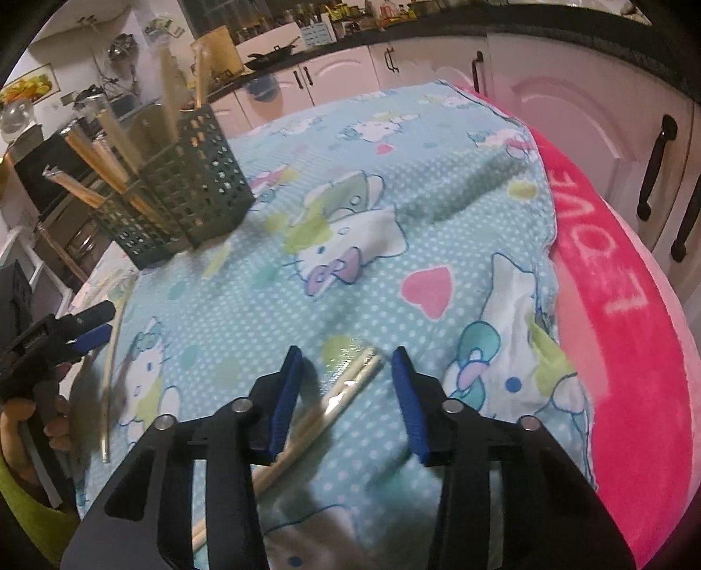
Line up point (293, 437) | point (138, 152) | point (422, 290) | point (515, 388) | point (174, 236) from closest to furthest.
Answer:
point (515, 388), point (293, 437), point (422, 290), point (138, 152), point (174, 236)

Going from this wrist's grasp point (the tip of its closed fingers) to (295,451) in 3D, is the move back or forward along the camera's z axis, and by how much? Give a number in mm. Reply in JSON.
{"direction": "back", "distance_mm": 28}

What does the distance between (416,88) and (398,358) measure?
570 mm

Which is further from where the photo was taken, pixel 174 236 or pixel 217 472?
pixel 174 236

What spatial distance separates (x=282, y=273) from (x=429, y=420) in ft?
0.45

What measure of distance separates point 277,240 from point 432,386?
0.15 meters

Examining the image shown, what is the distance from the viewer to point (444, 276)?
0.447ft

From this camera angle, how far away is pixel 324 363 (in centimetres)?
12.9

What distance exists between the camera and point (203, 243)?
24.3cm

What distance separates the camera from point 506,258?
0.421 ft

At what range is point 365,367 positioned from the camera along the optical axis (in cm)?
12.1

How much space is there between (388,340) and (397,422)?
0.04 m

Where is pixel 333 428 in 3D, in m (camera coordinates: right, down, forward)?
(-0.007, 0.061, 0.106)

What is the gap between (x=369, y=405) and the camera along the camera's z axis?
0.11 metres

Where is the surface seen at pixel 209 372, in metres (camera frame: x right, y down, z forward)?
(-0.086, 0.052, 0.146)

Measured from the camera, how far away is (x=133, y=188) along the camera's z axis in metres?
0.18

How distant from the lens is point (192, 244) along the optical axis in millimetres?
244

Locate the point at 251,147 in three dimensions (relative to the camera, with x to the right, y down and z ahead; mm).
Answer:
(-181, -263, 429)

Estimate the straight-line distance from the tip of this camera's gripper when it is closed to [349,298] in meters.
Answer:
0.04

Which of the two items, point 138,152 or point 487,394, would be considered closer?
point 487,394

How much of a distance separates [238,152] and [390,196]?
1.259 ft

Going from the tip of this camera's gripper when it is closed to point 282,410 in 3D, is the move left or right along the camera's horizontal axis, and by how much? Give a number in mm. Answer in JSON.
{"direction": "left", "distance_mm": 23}

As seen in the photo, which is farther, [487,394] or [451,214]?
[451,214]

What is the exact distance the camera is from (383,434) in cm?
9.8

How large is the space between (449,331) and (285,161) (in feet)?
0.98

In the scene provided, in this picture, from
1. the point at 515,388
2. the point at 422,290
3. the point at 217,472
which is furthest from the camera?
the point at 422,290

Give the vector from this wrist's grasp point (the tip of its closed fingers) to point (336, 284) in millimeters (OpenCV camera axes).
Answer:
(-8, -39, 26)
